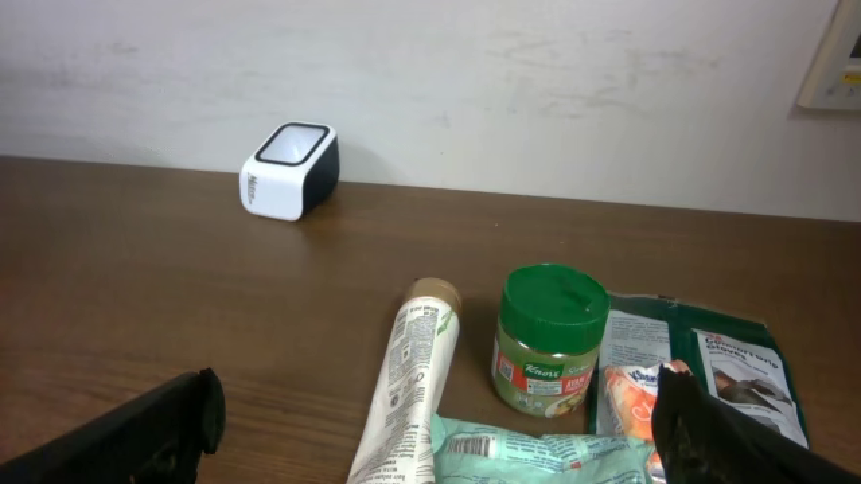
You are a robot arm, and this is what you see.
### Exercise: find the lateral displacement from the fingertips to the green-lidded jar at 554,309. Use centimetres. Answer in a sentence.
Compared with the fingertips, the green-lidded jar at 554,309 sits off to the side by 7.6 cm right.

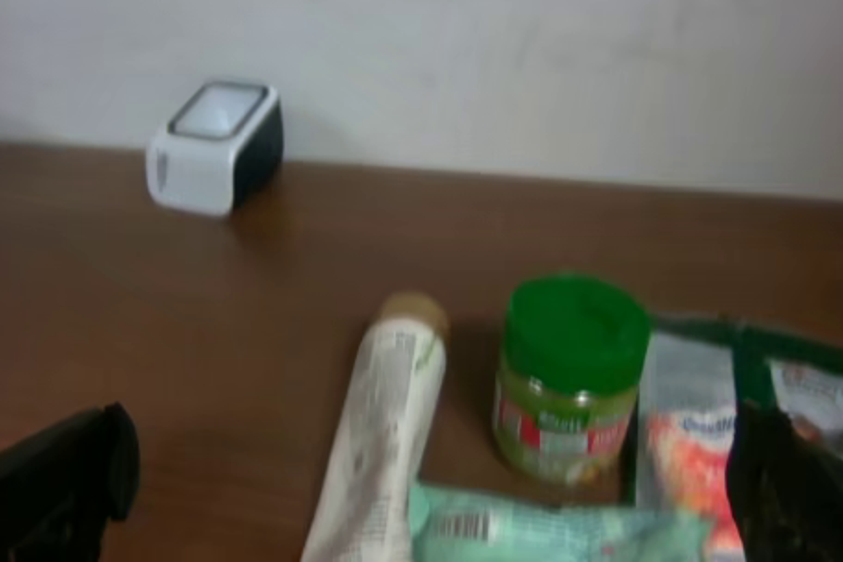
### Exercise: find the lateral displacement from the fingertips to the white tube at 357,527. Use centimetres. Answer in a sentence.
Compared with the fingertips, the white tube at 357,527 sits off to the side by 2.3 cm left.

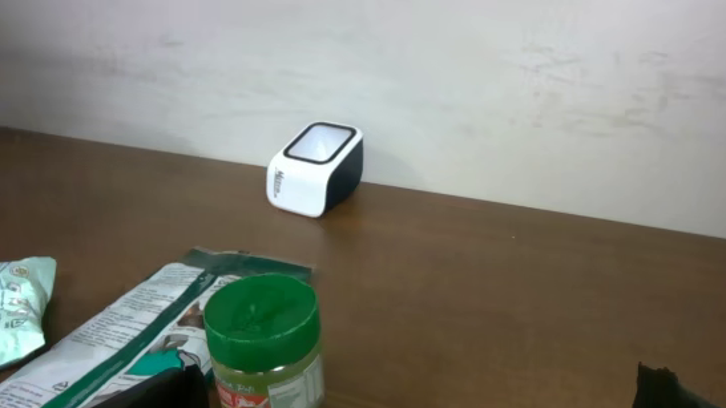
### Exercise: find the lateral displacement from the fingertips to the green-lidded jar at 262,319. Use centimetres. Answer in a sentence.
Compared with the fingertips, the green-lidded jar at 262,319 sits off to the side by 8.4 cm left.

